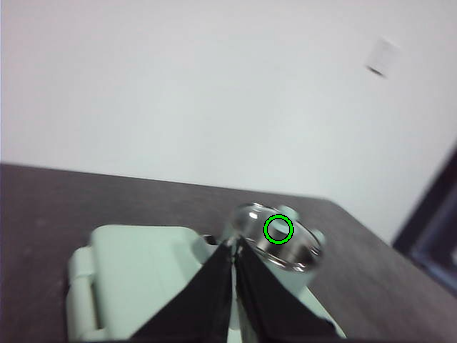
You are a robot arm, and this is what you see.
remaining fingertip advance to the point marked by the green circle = 32.5 centimetres
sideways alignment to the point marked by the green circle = right by 6.7 centimetres
